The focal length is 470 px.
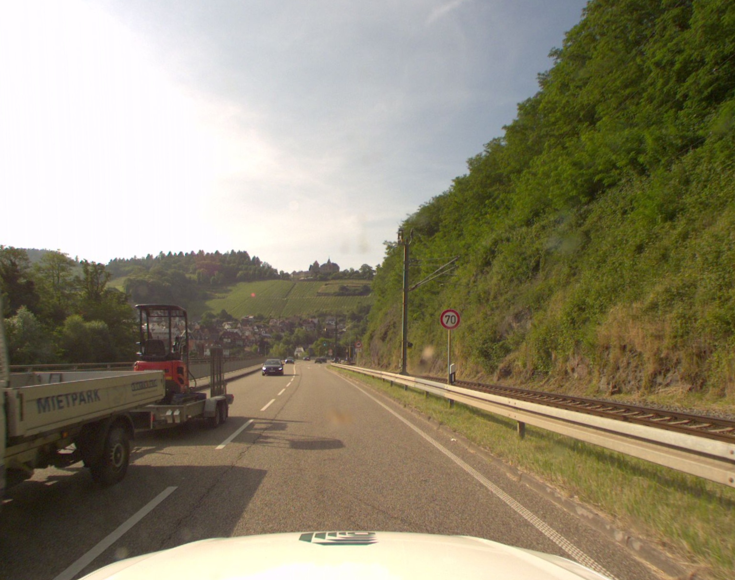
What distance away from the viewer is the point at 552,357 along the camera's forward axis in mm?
26088

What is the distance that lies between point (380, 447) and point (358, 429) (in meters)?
1.88

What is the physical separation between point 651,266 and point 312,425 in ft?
55.7

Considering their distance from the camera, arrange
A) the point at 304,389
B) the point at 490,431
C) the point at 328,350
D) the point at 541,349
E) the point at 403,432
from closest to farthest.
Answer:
the point at 490,431 < the point at 403,432 < the point at 304,389 < the point at 541,349 < the point at 328,350

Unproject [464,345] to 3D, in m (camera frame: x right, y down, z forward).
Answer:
(7.80, 4.59, 38.39)

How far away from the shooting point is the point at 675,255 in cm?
1927

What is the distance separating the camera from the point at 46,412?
13.2 feet

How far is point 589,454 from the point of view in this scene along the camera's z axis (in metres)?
5.63

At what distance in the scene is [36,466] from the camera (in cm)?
377

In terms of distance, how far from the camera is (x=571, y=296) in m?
24.0

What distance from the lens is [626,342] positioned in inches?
755

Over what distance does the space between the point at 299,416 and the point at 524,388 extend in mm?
14433

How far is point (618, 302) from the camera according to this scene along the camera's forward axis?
20.9 m

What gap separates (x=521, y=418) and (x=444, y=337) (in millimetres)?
38892

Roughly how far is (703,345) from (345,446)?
14.2 metres

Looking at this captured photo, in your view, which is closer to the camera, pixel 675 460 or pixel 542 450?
pixel 675 460

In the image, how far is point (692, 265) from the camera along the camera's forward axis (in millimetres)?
18275

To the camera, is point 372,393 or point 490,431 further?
point 372,393

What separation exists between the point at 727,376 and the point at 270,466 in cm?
1496

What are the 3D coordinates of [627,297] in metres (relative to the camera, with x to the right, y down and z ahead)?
(10.67, 0.41, 20.38)

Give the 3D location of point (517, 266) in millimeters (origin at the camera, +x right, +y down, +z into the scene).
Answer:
(10771, -1498, 35480)

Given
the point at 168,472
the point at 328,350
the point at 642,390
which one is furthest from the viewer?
the point at 328,350
